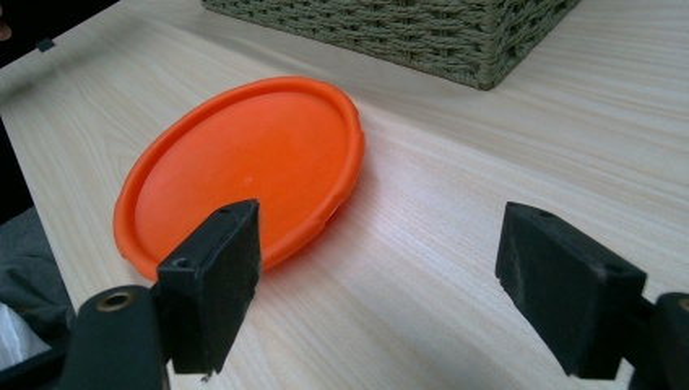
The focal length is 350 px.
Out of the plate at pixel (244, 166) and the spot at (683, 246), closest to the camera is the spot at (683, 246).
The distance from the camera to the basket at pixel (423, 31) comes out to 8.4 inches.
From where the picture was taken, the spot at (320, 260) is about 6.7 inches away.
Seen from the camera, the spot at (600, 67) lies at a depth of 7.7 inches.
